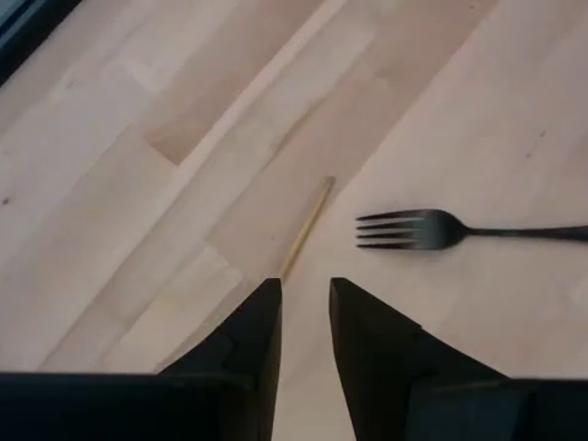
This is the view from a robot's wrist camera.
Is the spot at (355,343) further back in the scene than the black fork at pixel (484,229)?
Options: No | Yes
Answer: No
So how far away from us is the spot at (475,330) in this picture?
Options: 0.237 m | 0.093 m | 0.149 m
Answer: 0.237 m
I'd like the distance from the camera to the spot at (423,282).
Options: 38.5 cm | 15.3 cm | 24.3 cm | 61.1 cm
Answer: 24.3 cm
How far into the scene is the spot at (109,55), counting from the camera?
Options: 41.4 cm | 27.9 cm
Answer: 27.9 cm
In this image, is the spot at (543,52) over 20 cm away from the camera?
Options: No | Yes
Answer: Yes
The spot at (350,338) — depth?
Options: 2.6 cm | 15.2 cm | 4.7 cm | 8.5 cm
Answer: 8.5 cm
